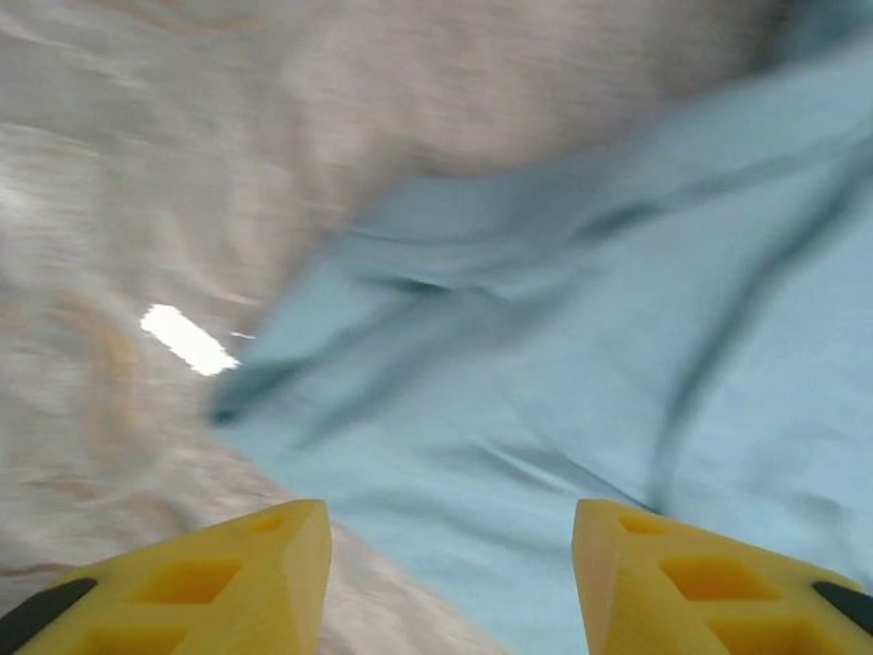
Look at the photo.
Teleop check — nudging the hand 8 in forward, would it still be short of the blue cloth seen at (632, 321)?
nope
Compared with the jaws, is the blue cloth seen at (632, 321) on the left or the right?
right
